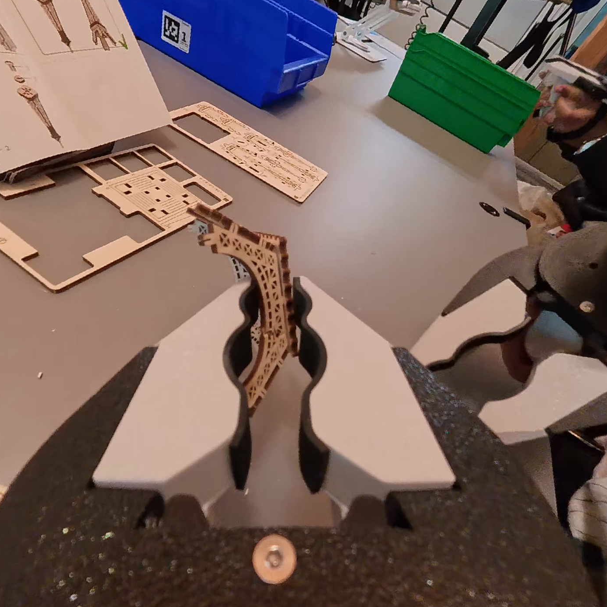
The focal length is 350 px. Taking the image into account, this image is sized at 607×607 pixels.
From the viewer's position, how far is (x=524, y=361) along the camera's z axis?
232 mm

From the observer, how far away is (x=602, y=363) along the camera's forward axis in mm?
177

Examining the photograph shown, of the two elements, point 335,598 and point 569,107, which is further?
point 569,107

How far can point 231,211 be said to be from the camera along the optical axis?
0.30m

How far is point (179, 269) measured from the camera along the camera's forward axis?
0.23 m

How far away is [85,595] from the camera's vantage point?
0.04 metres

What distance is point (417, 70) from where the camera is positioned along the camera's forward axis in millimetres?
788

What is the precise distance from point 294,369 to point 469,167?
0.63 metres

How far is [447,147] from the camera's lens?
2.375 feet

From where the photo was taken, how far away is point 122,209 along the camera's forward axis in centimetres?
23.9

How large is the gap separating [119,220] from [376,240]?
0.778 ft

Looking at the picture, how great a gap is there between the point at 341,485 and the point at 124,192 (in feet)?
0.85

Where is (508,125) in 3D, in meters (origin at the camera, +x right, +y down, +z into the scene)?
(0.413, -0.361, 0.772)

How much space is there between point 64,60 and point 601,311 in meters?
0.36

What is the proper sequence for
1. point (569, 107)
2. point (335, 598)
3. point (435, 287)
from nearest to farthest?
point (335, 598)
point (435, 287)
point (569, 107)

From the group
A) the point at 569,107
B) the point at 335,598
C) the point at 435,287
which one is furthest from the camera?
the point at 569,107

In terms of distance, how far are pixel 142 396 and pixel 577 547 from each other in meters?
0.30

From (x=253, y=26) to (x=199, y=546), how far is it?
500 millimetres

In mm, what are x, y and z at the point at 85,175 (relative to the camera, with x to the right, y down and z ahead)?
(-161, -94, 251)

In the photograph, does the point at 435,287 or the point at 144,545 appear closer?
the point at 144,545

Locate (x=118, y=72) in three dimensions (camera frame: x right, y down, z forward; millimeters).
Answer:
(-144, -178, 268)

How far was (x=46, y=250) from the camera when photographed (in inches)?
7.71
